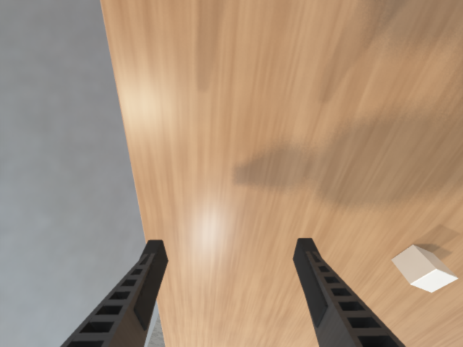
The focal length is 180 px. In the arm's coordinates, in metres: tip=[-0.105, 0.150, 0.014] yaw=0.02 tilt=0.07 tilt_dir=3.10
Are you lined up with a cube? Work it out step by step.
Cube: at (423, 269)
Where the gripper would land: (235, 183)
Error right in the picture ≈ 0.169 m
Error up in the picture ≈ -0.071 m
Picture right, in the arm's axes = (cos(yaw), sin(yaw)) = (cos(0.02), sin(0.02)) = (1.000, 0.020)
Picture up, in the arm's axes = (-sin(yaw), cos(yaw)) = (-0.020, 1.000)
Move = error right × picture right + error up × picture up = 0.169 × (1.000, 0.020) + (-0.071) × (-0.020, 1.000) = (0.170, -0.068) m
Goal = tip + move = (-0.105, 0.150) + (0.170, -0.068) = (0.065, 0.082) m
Distance to move = √(0.170² + (-0.068)²) = 0.183 m
Lined up (within 0.02 m)? 0.183 ≥ 0.02, so no
